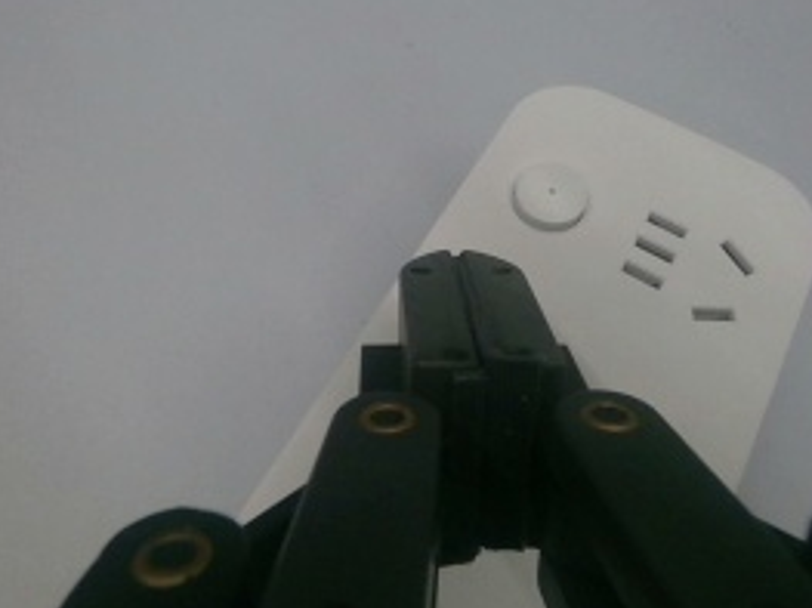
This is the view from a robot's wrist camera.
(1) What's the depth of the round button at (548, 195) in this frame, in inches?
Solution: Around 5.2in.
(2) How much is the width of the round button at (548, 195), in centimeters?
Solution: 1.5cm, roughly.
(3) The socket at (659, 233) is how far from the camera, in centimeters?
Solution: 13.1cm or so.
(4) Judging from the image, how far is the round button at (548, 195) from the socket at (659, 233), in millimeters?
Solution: About 23mm.
